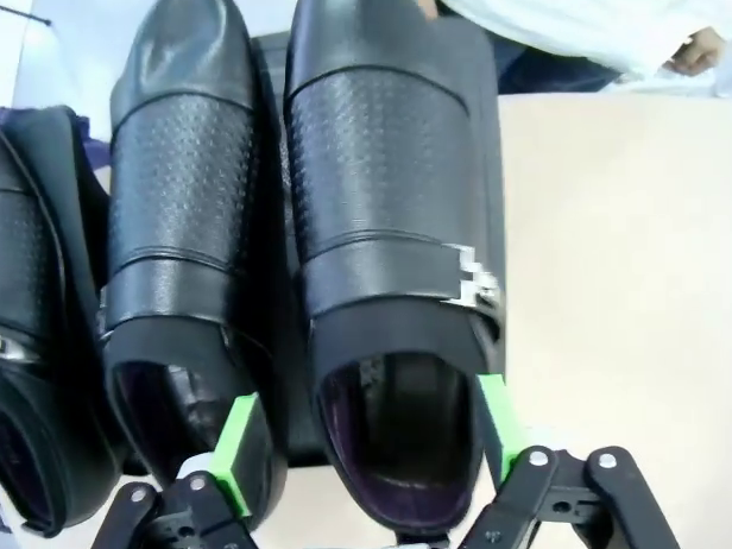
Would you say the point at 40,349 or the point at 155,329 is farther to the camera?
the point at 40,349

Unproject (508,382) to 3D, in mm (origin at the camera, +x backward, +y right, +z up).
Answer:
(-319, 111, -84)

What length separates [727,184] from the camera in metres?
0.320

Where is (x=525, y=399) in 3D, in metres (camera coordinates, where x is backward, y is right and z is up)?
(-0.319, 0.128, -0.100)

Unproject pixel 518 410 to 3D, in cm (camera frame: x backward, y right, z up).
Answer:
(-31.8, 12.2, -10.8)

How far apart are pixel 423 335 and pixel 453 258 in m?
0.031

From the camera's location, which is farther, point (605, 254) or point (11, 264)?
point (605, 254)

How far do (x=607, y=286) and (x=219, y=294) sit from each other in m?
0.302

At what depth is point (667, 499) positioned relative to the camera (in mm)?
317

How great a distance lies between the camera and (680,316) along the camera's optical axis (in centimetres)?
31.9

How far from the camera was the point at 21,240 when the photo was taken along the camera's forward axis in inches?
7.43

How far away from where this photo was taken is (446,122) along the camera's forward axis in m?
0.163

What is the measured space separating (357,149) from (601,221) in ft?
0.853

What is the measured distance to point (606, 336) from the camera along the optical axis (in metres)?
0.319

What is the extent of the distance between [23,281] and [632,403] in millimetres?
458

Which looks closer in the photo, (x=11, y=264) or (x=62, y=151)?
(x=11, y=264)

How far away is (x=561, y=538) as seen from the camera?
1.040 feet

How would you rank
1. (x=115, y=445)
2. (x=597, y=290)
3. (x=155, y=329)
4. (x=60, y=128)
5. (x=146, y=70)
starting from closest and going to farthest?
(x=155, y=329)
(x=146, y=70)
(x=60, y=128)
(x=115, y=445)
(x=597, y=290)

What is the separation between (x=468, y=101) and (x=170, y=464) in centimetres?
22.5

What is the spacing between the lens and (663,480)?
1.040 ft

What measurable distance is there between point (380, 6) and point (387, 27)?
0.013 m

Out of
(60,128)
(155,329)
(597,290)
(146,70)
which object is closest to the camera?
(155,329)

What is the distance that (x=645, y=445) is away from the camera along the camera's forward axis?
318 millimetres
